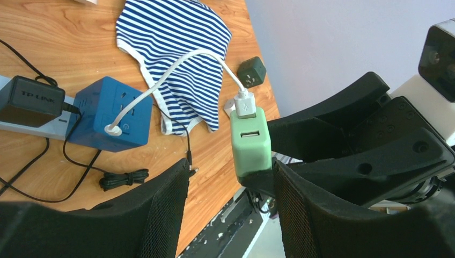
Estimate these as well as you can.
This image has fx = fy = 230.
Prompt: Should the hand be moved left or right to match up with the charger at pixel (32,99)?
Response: left

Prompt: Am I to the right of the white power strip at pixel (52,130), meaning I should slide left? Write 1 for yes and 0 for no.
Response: 1

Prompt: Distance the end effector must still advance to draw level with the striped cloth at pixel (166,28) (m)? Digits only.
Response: 0.313

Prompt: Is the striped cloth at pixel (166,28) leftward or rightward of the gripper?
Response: left

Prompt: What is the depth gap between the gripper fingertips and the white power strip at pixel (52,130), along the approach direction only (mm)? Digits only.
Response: 63

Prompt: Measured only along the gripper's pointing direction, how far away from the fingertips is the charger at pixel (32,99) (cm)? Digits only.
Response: 5.1

